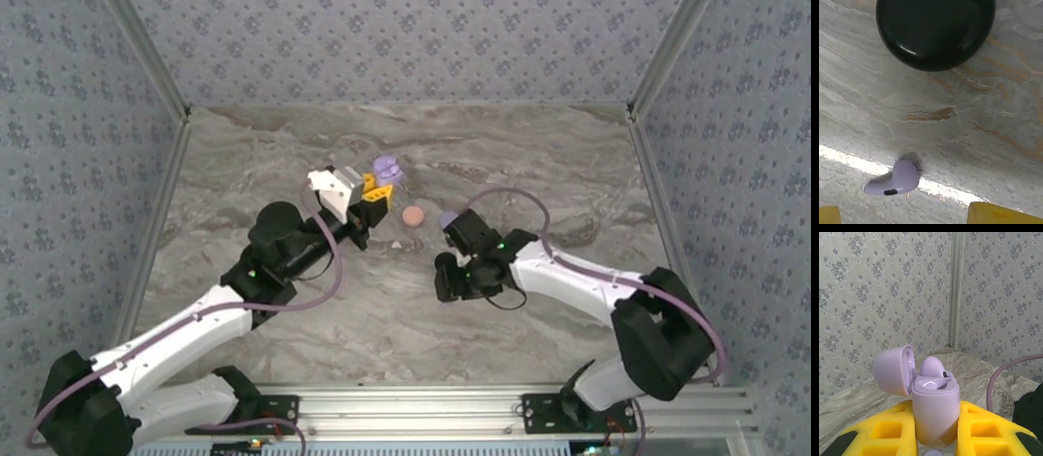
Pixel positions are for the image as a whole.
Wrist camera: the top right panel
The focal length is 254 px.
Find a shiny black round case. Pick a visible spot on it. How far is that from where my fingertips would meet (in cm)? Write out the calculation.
Where the fingertips would meet: at (904, 215), depth ≈ 9.3 cm
Shiny black round case: at (935, 13), depth ≈ 10.0 cm
Forward = object depth - fingertip depth = 10.0 - 9.3 = 0.7 cm
Right of the fingertips ≈ 1.2 cm
Down from the fingertips ≈ -7.7 cm
Distance = √(forward² + right² + down²) = √(0.7² + 1.2² + (-7.7)²) = 7.8 cm
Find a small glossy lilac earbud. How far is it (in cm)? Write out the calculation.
Pixel: (895, 180)
Edges: (879, 195), (915, 167)
Size in pixels = √((915 - 879)² + (195 - 167)²) = 46 px
Real size ≈ 2.4 cm
Depth = focal length · real size / size in pixels = 254 · 2.4 / 46 = 13.3 cm
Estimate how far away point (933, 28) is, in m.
0.101
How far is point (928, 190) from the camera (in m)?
0.135
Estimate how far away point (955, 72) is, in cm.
12.0
